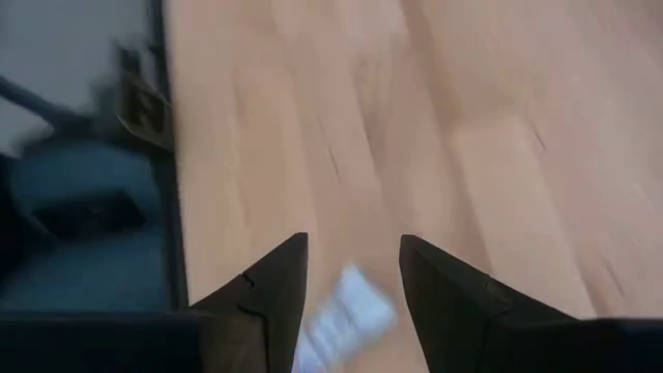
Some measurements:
The distance separating the silvery packet at pixel (342, 311) and the spot at (30, 162) is roughly 34cm.
The depth of the silvery packet at pixel (342, 311) is 19cm.
The 3D distance between the spot at (204, 231) and the spot at (305, 315) comes to 10cm.
